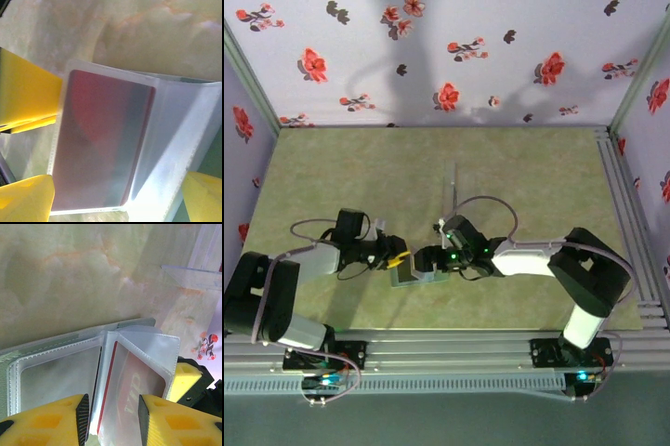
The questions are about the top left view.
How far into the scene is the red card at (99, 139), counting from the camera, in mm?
About 101 mm.
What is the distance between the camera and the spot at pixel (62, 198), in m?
About 0.099 m.
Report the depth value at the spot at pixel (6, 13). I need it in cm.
About 32.9 cm.
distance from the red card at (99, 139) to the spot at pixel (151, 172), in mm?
About 45 mm.
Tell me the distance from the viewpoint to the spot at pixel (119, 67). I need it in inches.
About 5.8 in.
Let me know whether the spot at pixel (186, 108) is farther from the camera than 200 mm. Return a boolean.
False
